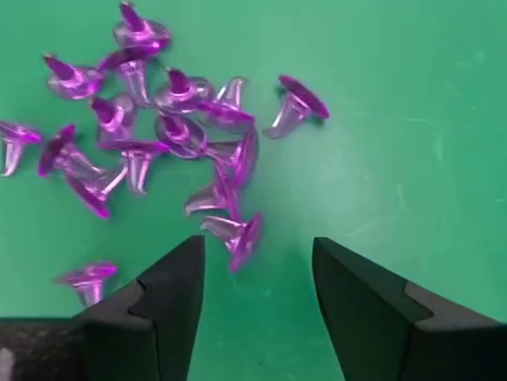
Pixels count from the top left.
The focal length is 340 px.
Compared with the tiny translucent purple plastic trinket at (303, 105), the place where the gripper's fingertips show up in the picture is lower.
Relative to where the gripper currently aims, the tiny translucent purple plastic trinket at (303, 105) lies 19 millimeters to the right and 41 millimeters up.
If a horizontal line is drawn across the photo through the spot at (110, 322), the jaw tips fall above it.
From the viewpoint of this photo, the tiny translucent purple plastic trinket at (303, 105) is 132 millimeters away.
